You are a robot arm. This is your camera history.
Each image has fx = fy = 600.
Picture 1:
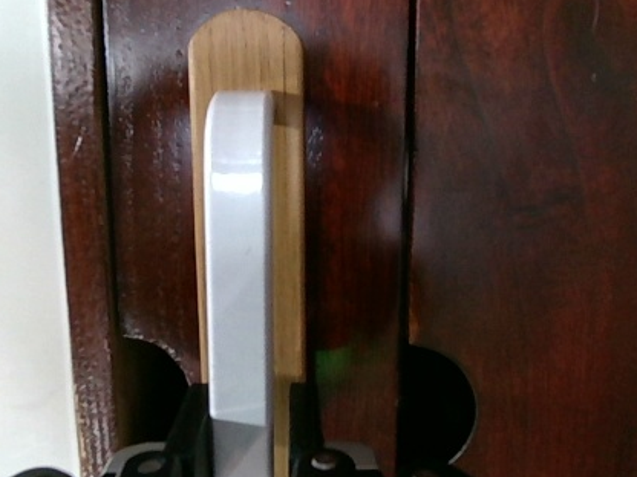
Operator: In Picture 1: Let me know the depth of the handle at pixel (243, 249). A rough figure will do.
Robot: About 5 inches
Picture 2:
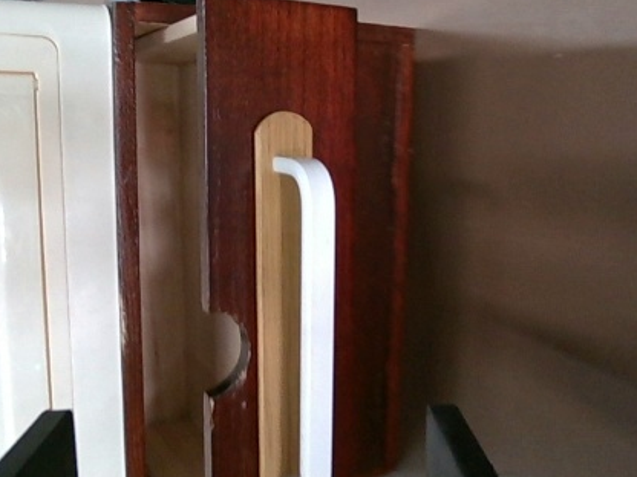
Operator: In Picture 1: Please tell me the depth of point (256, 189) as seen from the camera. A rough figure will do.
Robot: About 5 inches
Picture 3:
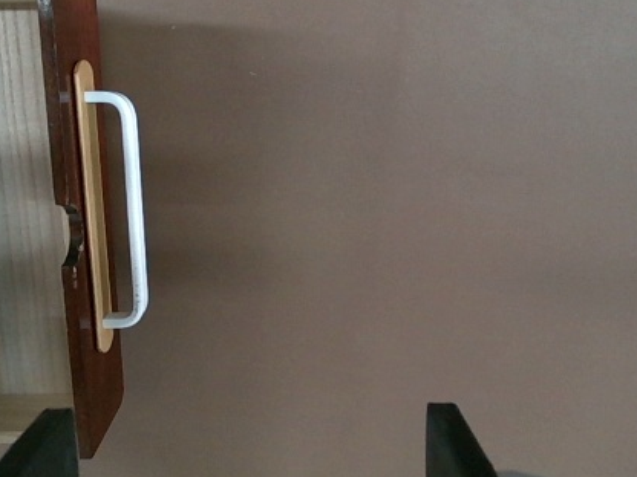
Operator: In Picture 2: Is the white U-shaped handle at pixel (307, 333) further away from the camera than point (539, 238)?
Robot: No
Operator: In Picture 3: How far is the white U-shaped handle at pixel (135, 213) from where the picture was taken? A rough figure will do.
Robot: About 16 inches
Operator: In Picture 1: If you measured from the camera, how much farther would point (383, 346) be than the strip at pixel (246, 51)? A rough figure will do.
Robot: About 1 inch
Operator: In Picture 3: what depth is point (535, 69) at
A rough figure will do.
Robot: About 21 inches
